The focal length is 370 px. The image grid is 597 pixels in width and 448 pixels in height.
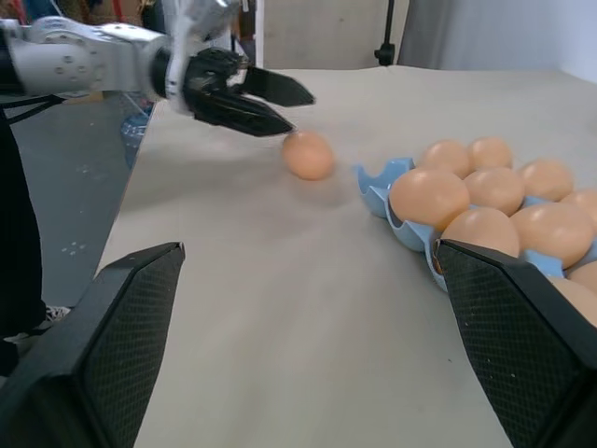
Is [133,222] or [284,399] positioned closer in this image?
[284,399]

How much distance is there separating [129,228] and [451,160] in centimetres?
24.2

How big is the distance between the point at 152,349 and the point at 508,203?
240 millimetres

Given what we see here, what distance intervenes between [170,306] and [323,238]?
0.173m

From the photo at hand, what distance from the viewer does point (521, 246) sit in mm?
217

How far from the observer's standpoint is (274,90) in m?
0.352

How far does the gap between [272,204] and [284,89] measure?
5.18 inches

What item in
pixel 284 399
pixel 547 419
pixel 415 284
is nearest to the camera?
pixel 547 419

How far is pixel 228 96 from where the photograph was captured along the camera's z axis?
0.943 ft

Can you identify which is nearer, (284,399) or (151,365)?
(151,365)

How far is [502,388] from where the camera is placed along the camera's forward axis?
7.3 cm

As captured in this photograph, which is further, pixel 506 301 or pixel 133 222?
pixel 133 222

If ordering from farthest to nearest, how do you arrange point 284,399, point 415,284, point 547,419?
point 415,284, point 284,399, point 547,419

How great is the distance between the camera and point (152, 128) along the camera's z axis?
40.3 centimetres

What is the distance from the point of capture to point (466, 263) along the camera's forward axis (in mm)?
87

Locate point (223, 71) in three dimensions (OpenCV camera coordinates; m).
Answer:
(-0.055, -0.119, 0.288)

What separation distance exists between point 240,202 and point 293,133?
0.079 m

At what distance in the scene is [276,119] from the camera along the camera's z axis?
29.8cm

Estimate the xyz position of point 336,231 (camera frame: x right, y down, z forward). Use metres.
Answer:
(0.031, 0.006, 0.262)

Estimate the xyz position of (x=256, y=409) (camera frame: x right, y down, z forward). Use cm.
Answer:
(-1.6, 8.2, 16.2)

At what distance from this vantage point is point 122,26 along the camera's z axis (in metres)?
0.316

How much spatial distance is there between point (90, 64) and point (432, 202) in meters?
0.286

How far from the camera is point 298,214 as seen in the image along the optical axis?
0.918 feet
